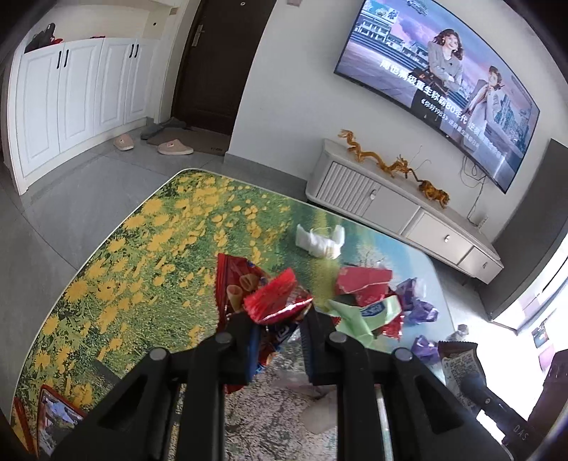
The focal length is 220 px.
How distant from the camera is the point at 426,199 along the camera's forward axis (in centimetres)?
109.0

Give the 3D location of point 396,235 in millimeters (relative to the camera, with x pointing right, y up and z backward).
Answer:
(702, 16, -1204)

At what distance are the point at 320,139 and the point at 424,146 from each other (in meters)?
0.678

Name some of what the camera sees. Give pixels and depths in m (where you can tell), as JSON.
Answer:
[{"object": "wall-mounted television", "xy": [444, 81]}, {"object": "dark brown door", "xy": [219, 64], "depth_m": 1.451}, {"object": "long white cabinet", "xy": [408, 209], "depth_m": 1.083}, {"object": "flower-printed table", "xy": [142, 248], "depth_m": 0.232}]

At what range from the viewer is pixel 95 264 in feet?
0.619

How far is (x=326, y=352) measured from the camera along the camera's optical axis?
0.244 ft

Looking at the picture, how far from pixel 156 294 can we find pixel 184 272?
0.044 meters

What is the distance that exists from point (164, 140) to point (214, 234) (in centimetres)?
168.5

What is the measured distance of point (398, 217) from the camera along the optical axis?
1126 mm

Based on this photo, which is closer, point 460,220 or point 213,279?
point 213,279

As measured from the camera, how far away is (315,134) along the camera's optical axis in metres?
1.206

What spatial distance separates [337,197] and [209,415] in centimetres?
116.8

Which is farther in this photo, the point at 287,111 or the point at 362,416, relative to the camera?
the point at 287,111

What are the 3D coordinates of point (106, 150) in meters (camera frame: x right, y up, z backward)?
(-1.353, 0.685, -1.181)

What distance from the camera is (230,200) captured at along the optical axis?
0.355 meters

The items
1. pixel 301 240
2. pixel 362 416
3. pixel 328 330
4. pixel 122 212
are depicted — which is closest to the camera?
pixel 362 416

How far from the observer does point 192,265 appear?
0.794 feet

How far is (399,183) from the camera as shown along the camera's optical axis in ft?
3.499
